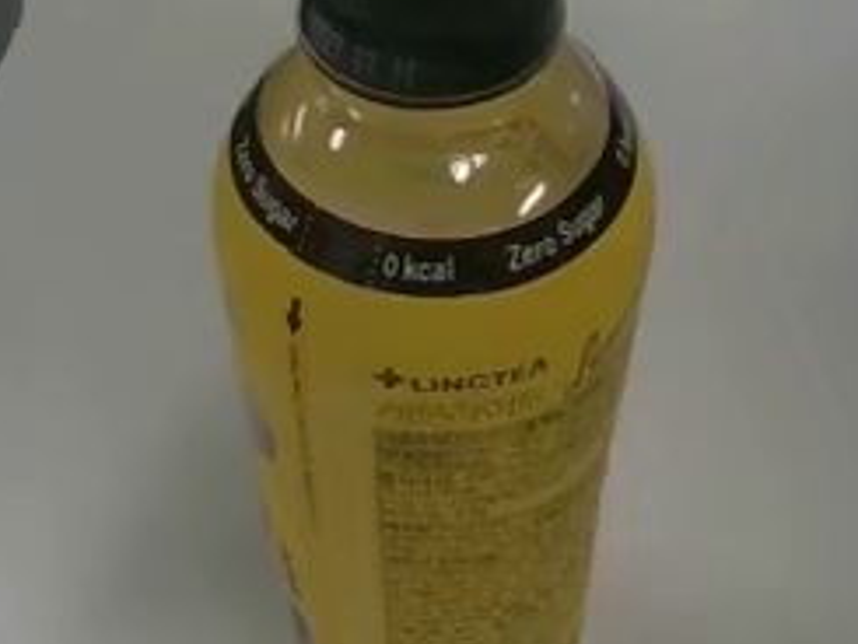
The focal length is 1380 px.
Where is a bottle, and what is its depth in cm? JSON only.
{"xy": [436, 257], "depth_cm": 16.9}
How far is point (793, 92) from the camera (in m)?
0.420
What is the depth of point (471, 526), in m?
0.210
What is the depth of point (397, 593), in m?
0.229
